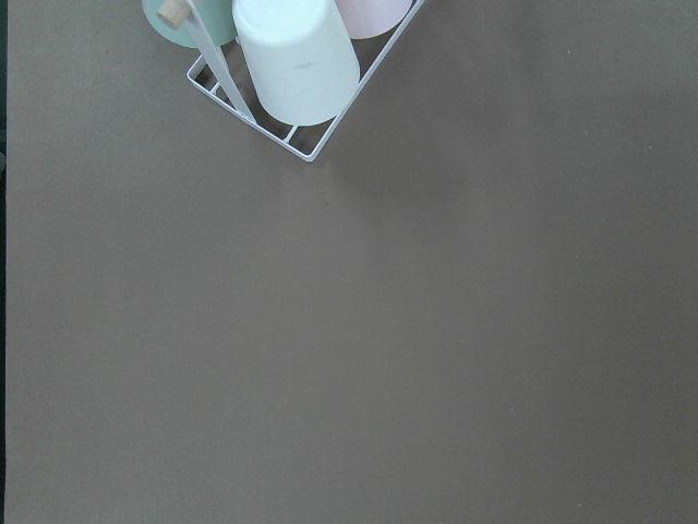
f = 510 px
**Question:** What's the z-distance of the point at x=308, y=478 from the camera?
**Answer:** 41.6 centimeters

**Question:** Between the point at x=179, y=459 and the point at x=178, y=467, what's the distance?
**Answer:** 0.7 centimeters

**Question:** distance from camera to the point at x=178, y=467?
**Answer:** 42.0 centimeters

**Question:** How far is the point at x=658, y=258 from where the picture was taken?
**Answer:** 42.6 centimeters

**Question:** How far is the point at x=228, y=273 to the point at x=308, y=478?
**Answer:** 18.3 centimeters

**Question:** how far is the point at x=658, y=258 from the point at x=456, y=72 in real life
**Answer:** 23.4 centimeters

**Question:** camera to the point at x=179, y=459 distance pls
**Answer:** 42.1 centimeters

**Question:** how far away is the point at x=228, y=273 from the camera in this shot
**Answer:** 43.6 centimeters

